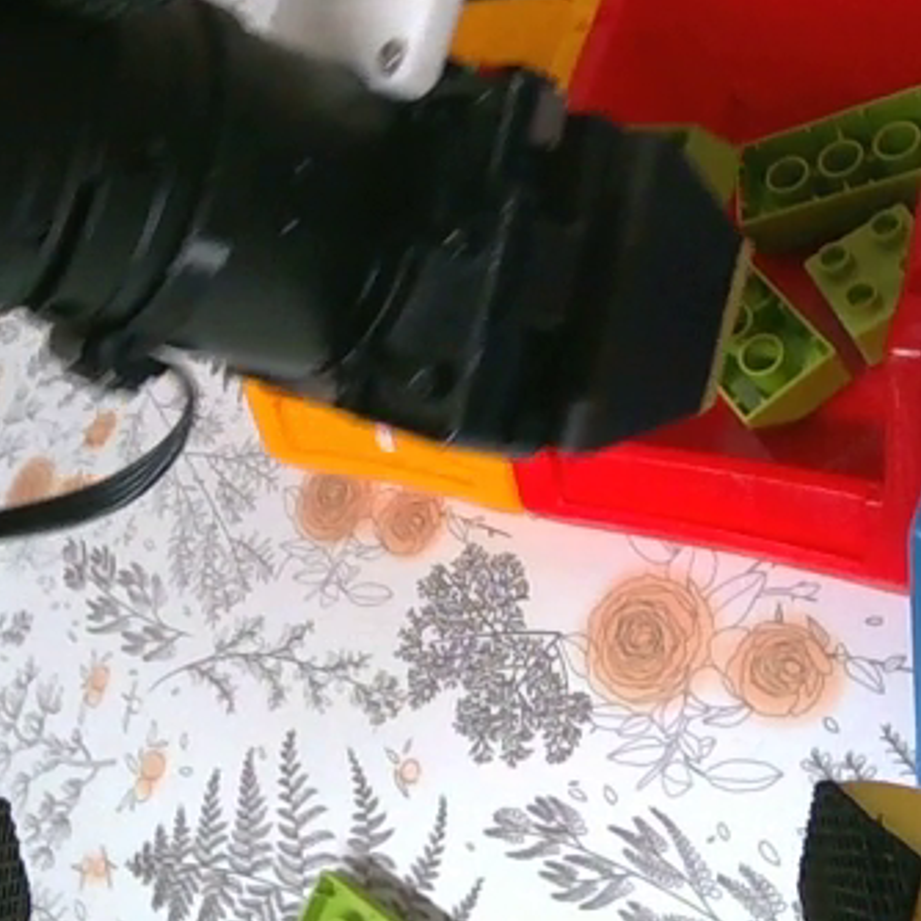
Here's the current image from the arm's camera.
For the shortest reach from an image edge to the green brick at x=861, y=271, should the arm enter from the right or left edge? Right.
After a top-bottom mirror of this image, would the green brick at x=861, y=271 sit in the left or right half? Right.
